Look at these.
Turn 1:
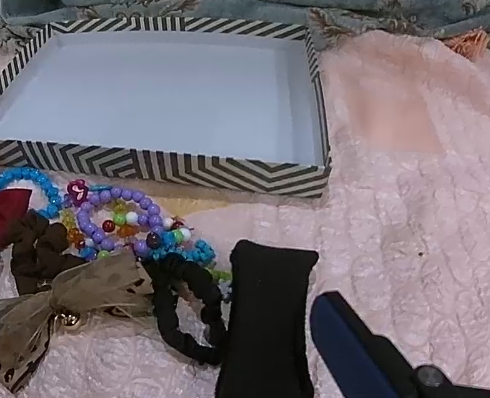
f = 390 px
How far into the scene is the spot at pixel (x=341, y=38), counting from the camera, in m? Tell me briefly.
Maybe 0.437 metres.
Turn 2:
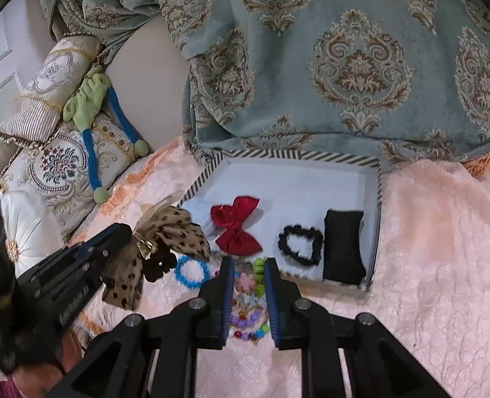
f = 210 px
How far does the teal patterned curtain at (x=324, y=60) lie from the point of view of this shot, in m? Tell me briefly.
Somewhere near 0.324 metres.
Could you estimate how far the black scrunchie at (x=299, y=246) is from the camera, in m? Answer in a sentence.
I'd say 0.277 metres.
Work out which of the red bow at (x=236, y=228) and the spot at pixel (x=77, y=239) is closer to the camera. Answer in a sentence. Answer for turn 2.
The red bow at (x=236, y=228) sits closer.
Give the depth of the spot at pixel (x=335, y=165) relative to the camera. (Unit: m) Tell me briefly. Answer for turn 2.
Somewhere near 0.346 metres.
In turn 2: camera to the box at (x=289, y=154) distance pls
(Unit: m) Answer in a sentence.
Its depth is about 0.385 metres.
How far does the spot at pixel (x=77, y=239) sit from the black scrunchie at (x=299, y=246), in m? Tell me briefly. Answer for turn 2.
Estimated: 0.660 metres.
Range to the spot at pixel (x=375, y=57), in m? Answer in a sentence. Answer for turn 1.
Its depth is about 0.432 metres.
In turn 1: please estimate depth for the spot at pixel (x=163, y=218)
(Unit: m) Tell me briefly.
Depth: 0.280 metres.
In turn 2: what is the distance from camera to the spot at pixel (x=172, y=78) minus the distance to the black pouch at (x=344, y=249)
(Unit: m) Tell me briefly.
by 0.334 metres
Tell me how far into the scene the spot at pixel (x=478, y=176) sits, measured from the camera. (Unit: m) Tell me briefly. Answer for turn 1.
Close to 0.324 metres.
